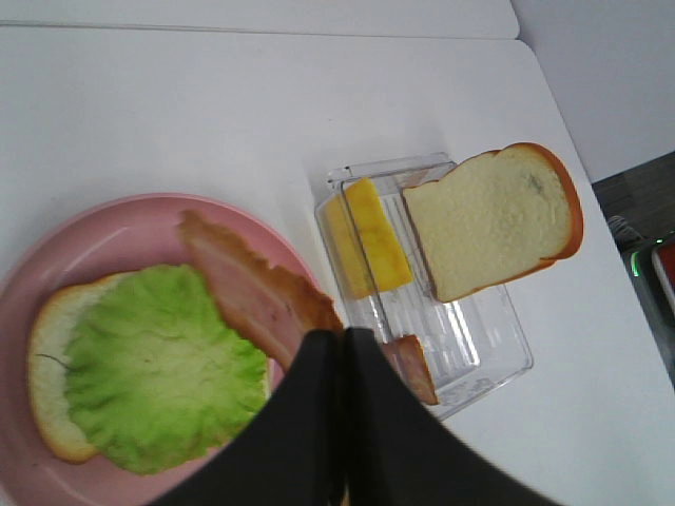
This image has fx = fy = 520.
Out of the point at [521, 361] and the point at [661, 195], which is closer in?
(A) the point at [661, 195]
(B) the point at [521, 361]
B
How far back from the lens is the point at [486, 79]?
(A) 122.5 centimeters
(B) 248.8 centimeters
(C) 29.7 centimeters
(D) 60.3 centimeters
D
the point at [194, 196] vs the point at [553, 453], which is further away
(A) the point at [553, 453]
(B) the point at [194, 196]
A
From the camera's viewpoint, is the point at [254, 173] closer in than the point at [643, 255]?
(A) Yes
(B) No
A
